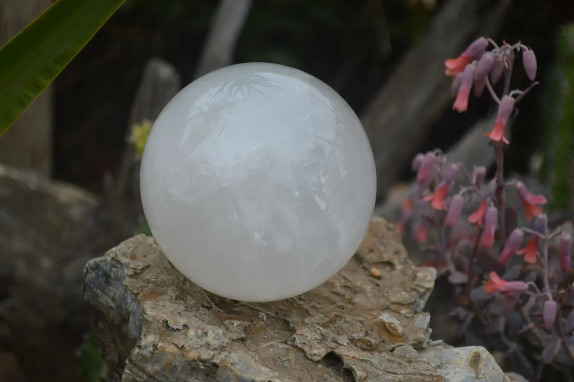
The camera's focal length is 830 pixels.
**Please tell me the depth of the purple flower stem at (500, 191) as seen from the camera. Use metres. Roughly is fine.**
Approximately 0.39 metres

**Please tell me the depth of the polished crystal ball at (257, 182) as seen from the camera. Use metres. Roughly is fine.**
Approximately 0.32 metres

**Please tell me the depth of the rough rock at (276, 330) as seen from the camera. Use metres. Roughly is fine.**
Approximately 0.35 metres

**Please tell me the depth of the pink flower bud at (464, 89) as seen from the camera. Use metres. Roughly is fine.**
Approximately 0.38 metres

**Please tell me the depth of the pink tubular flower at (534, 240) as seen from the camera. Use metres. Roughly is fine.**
Approximately 0.38 metres

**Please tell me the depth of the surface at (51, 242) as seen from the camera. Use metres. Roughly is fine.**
Approximately 0.51 metres

